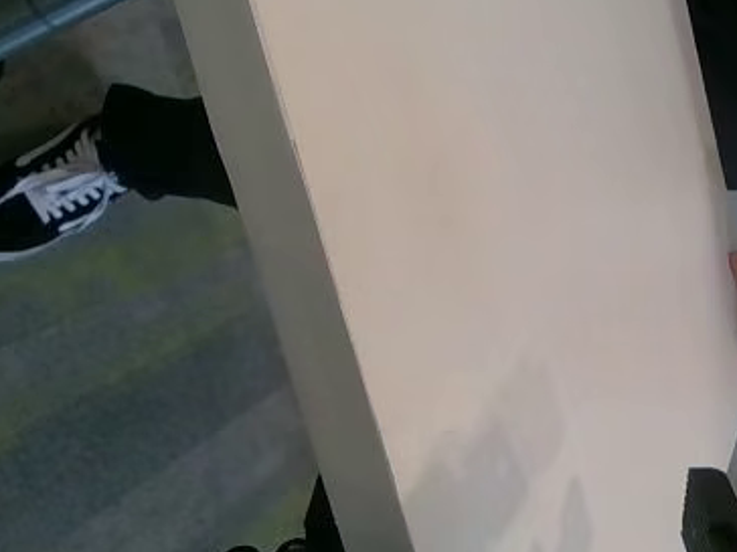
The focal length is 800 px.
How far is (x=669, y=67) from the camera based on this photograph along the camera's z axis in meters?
0.38

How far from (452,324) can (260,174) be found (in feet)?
0.17

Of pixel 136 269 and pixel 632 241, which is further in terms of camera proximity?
pixel 136 269

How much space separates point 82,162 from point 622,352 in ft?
2.65

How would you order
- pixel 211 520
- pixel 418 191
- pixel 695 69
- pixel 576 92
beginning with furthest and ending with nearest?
pixel 211 520 → pixel 695 69 → pixel 576 92 → pixel 418 191

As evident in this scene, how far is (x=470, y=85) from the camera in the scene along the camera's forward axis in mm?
191

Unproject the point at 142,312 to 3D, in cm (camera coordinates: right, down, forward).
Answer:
(-29.1, 4.7, 108.8)

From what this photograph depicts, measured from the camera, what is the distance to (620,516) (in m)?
0.22

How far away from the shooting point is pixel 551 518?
0.618 feet

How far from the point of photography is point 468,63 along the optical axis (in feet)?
0.63

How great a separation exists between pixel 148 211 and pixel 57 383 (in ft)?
0.87

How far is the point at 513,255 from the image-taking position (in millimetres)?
194

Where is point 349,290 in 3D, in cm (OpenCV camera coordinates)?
(-0.3, 0.2, 14.4)

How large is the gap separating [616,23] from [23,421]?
833 millimetres

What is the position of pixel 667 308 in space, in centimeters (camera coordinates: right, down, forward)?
(12.0, 1.3, 30.9)

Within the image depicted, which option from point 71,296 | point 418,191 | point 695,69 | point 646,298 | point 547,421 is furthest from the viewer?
point 71,296

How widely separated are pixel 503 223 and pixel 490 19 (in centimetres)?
5.6

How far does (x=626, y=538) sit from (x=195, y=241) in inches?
39.90

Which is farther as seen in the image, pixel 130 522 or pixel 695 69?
pixel 130 522

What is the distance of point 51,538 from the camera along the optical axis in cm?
94.1

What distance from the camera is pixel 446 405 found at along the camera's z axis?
0.16 metres

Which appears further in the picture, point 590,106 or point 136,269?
point 136,269

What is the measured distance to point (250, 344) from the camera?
4.041ft
